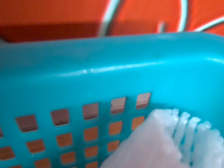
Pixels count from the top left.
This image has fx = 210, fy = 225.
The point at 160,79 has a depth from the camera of 78mm.
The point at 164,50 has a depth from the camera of 74mm.
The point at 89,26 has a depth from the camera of 149mm.
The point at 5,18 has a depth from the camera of 130mm.
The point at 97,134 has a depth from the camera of 88mm.
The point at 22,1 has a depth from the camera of 126mm.
